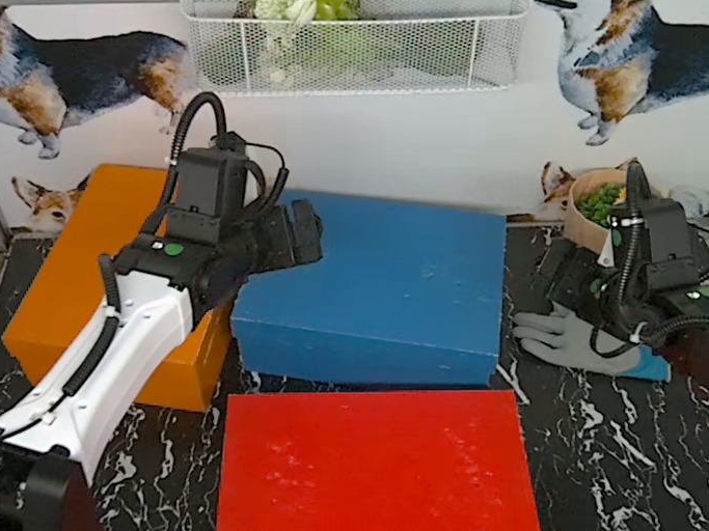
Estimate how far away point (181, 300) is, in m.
0.609
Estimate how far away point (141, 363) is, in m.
0.577
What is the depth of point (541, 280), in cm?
82.8
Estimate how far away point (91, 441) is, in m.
0.520
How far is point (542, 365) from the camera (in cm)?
107.6
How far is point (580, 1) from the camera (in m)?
1.007
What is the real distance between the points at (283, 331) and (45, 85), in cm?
48.2
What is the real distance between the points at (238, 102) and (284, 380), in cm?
37.4
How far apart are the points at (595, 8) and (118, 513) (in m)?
0.880
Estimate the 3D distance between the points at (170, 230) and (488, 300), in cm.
46.2
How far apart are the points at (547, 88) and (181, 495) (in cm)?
74.4
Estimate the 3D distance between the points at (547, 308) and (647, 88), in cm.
34.2
